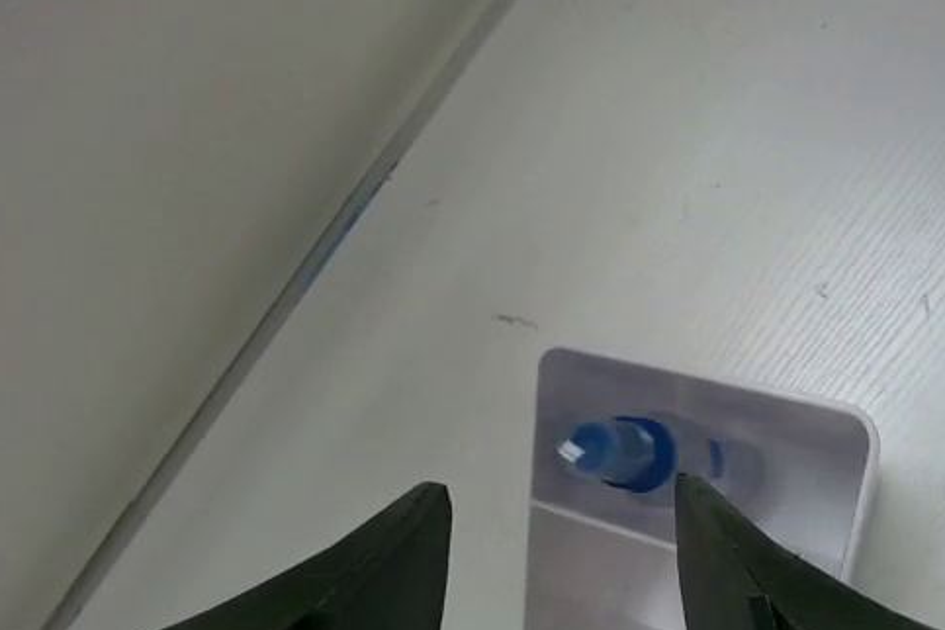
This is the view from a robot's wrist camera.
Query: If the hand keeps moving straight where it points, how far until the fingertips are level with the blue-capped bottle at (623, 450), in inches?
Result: About 1.7 inches
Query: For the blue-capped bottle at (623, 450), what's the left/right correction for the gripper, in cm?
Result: 1.5 centimeters right
